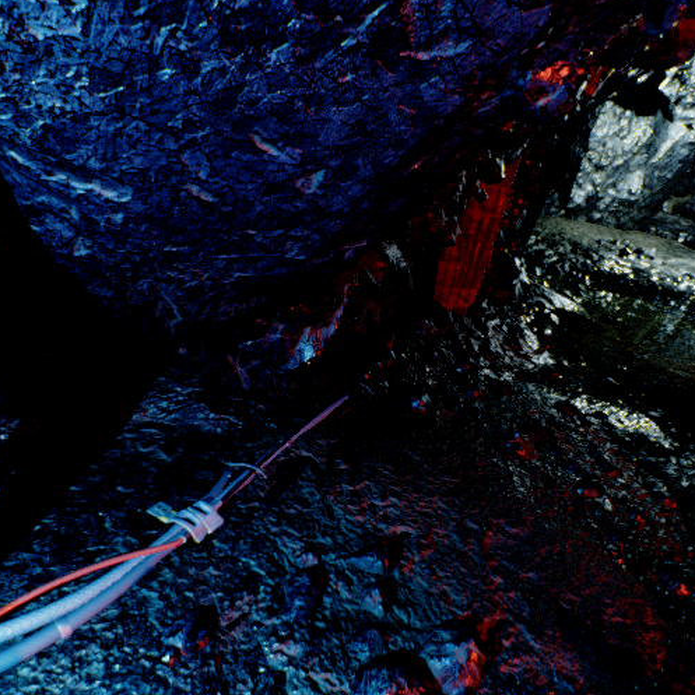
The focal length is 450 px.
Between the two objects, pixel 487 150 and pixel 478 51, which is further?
pixel 487 150

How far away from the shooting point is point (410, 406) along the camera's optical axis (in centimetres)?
379

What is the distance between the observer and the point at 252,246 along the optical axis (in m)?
2.06

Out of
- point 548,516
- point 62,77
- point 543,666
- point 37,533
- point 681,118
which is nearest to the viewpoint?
point 62,77

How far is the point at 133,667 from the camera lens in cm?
185

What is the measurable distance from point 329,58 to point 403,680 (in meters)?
2.24

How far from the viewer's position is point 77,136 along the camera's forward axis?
134 cm

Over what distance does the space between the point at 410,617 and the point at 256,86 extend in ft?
7.68

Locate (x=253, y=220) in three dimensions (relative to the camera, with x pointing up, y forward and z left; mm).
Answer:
(501, 1838, 369)

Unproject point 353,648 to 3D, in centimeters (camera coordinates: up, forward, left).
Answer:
(-142, 202, -3)

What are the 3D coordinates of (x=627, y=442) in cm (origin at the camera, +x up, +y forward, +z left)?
(-86, 386, -251)

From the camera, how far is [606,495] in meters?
3.21

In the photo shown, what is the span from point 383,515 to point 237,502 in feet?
2.99

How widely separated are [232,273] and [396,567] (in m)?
1.83

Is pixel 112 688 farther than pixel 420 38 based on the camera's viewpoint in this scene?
Yes

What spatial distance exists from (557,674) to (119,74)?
9.41 ft

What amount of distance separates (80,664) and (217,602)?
57cm

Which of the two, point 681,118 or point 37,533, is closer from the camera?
point 37,533

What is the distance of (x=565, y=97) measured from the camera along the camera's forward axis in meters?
1.21

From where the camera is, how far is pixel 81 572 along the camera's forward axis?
2.10 metres

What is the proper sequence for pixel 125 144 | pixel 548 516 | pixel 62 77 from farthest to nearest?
pixel 548 516 > pixel 125 144 > pixel 62 77

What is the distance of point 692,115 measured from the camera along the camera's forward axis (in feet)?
27.9

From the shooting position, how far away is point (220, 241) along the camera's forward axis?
2.00 m
